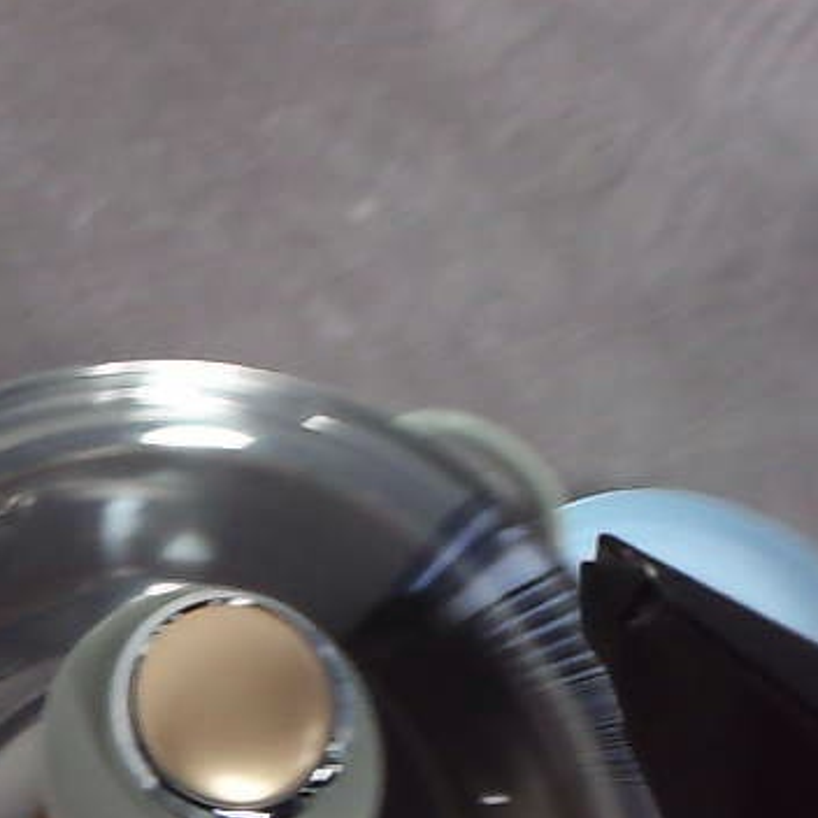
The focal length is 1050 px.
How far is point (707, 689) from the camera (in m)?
0.104
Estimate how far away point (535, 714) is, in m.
0.291
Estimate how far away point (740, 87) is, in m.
0.737
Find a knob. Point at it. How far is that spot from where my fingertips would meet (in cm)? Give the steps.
Where the fingertips would meet: pixel (258, 574), depth ≈ 13.3 cm
Knob: pixel (214, 735), depth ≈ 20.0 cm
Forward = object depth - fingertip depth = 20.0 - 13.3 = 6.7 cm
Right of the fingertips ≈ -0.8 cm
Down from the fingertips ≈ 4.4 cm
Straight-line distance = sqrt(forward^2 + right^2 + down^2) = sqrt(6.7^2 + (-0.8)^2 + 4.4^2) = 8.1 cm
